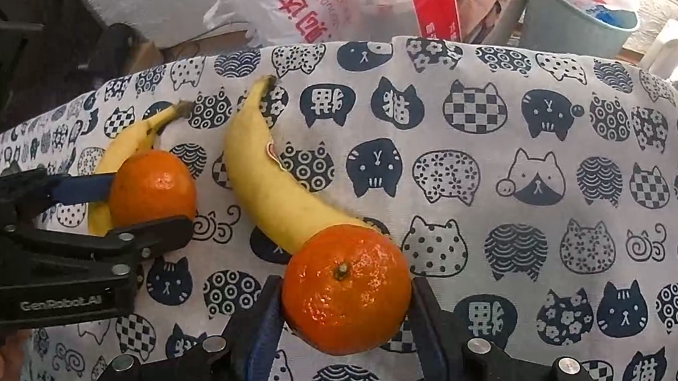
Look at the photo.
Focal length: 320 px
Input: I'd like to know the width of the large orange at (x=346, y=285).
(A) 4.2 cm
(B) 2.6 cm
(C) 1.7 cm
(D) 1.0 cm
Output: A
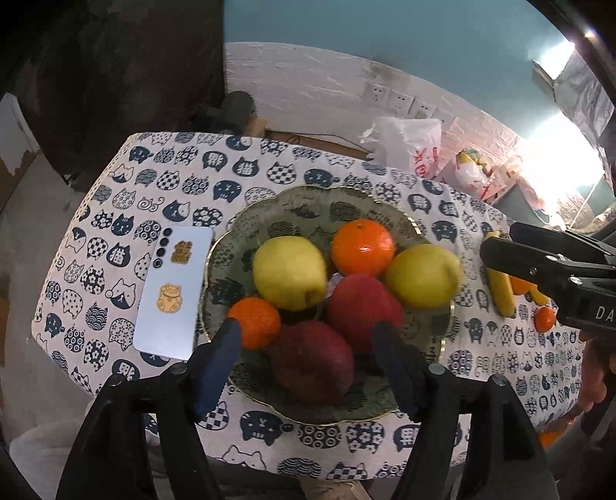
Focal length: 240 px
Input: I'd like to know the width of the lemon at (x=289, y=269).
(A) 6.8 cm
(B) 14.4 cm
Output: A
